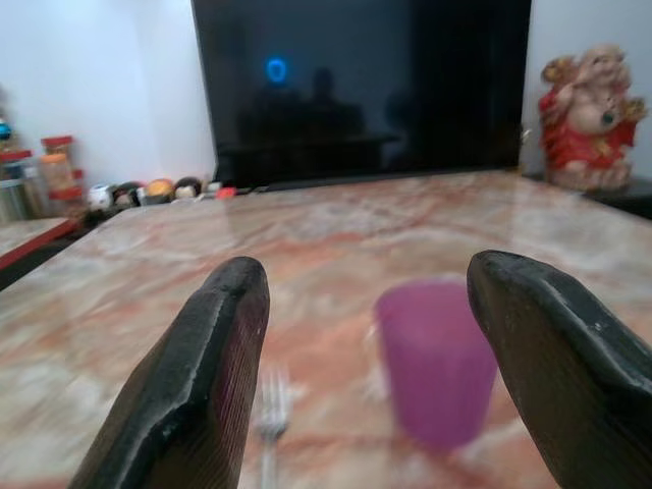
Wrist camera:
Work out whether point (319,288) or point (559,232) is the more distant one. Answer in a sentence.
Answer:
Point (559,232), it's more distant.
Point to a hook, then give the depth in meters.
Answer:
I don't see any hook in this image.
Point to the purple cup, then give the depth in meters.
Answer:
(436,357), 0.209 meters
How far off is point (17,400) from whoever took this picture, in meters? Tell me briefly.
Answer:
0.331 meters.
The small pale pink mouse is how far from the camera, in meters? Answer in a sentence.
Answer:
I don't see a small pale pink mouse.
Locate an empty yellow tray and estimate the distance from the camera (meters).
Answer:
This image doesn't seem to have an empty yellow tray in it.
